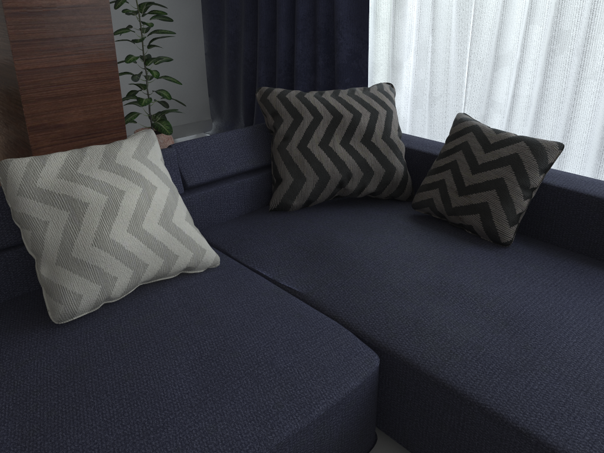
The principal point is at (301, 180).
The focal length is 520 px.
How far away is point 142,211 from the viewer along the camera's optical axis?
145 centimetres

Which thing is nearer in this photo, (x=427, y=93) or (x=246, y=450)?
(x=246, y=450)

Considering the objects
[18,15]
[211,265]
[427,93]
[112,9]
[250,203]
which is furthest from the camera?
[112,9]

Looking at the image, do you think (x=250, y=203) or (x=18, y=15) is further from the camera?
(x=18, y=15)

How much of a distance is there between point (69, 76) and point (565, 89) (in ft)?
7.26

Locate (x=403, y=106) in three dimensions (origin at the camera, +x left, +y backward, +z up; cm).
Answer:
(-56, -291, 41)

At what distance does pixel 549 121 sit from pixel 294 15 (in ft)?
5.52

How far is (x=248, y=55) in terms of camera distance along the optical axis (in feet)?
11.9

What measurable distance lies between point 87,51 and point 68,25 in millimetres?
136

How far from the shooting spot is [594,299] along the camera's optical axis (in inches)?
55.3

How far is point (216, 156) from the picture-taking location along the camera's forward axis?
1.92m

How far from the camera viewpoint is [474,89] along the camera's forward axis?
2557 mm

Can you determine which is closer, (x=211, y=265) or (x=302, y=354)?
(x=302, y=354)

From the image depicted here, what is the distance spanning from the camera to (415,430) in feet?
4.14

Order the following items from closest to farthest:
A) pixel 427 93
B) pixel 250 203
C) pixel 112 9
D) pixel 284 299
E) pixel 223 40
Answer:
pixel 284 299 → pixel 250 203 → pixel 427 93 → pixel 112 9 → pixel 223 40

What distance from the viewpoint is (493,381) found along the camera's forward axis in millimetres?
1142

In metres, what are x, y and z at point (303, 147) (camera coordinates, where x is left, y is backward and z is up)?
(-0.01, -1.95, 0.12)

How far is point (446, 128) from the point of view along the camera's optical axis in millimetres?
2733

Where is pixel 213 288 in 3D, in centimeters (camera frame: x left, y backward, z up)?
(25, -148, -31)

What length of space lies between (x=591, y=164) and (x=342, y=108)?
113 centimetres

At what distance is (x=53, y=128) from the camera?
7.87 feet

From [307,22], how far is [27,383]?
253 centimetres

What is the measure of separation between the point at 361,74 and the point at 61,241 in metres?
2.05
